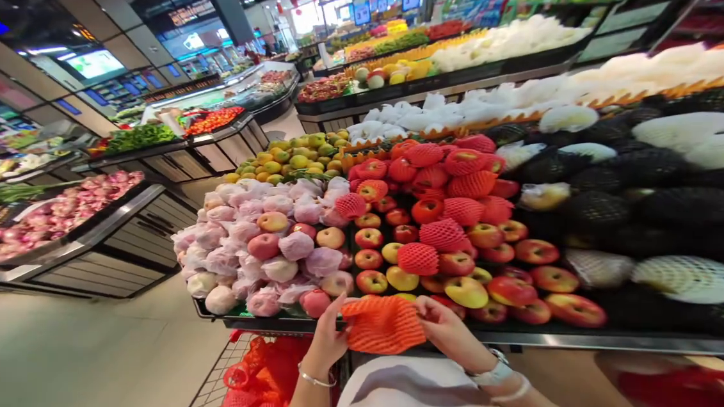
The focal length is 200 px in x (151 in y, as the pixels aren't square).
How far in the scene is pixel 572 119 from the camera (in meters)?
0.609

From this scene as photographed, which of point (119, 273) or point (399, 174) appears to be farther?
point (119, 273)

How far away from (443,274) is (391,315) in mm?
191

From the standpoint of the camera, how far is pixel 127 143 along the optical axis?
262.8 cm

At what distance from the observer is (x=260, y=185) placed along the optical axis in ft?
2.465

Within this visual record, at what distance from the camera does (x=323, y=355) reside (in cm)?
26.5

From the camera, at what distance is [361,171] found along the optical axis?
0.640 m

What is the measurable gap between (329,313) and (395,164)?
0.529 m

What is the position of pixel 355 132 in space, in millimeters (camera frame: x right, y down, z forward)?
(-47, -474, 1085)

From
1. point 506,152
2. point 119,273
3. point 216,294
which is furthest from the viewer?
point 119,273

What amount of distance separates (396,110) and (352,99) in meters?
1.616

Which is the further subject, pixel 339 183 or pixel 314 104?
pixel 314 104

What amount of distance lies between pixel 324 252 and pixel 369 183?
0.283 metres

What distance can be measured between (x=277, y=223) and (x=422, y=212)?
392 mm

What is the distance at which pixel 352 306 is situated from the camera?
0.285 metres

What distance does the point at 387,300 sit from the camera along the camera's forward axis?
0.991ft

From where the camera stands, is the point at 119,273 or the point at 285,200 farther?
the point at 119,273

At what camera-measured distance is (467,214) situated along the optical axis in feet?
1.601

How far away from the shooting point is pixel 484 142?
2.065 ft

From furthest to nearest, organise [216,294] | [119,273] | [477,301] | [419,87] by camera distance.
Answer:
[419,87]
[119,273]
[216,294]
[477,301]

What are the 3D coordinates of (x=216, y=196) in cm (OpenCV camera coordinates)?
(-56.5, -3.6, 70.5)

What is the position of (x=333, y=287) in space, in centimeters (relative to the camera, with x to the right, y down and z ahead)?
(-7.0, 26.7, 45.9)

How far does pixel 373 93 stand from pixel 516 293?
101.63 inches
